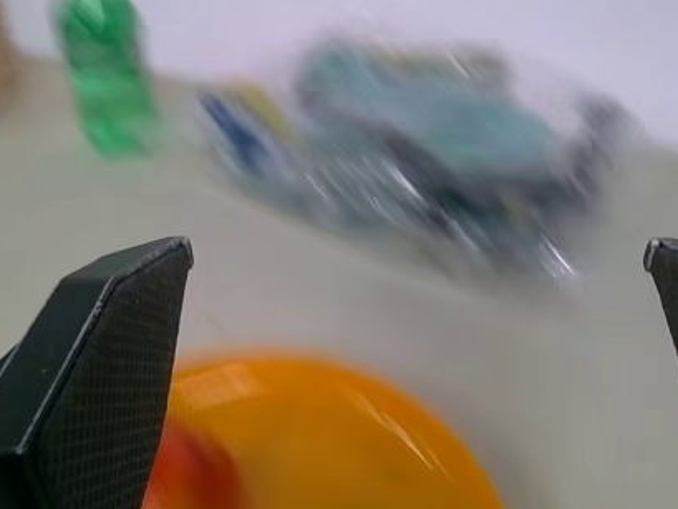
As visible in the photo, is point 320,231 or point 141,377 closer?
point 141,377

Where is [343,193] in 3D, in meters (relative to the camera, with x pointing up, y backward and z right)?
(0.037, -0.393, 0.003)

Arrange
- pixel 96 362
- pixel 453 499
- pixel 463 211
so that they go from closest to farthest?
pixel 96 362 → pixel 453 499 → pixel 463 211

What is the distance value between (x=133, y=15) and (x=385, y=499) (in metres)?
0.402

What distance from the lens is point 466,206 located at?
37.5 centimetres

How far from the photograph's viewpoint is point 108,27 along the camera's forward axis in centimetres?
47.3

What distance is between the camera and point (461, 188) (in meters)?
0.372

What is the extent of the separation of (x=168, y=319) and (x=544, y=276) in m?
0.313

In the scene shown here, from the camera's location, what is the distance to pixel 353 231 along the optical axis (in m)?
0.405

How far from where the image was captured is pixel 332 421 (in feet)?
0.965

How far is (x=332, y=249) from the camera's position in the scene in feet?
1.370

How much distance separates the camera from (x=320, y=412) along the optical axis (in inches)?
11.74

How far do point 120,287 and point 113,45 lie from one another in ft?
1.518

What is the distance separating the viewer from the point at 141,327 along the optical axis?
81mm

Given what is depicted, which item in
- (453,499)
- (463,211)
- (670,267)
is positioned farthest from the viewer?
(463,211)

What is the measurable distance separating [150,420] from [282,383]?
0.746 feet

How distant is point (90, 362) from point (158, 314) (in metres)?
0.022

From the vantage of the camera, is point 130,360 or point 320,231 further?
point 320,231

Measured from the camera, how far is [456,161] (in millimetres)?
378

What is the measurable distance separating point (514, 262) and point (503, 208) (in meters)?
0.033

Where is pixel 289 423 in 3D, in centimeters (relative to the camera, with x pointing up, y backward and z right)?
(-7.5, -29.5, -2.2)

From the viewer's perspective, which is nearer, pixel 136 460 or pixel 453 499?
pixel 136 460

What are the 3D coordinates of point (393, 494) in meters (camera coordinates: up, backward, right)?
(-0.097, -0.269, 0.022)
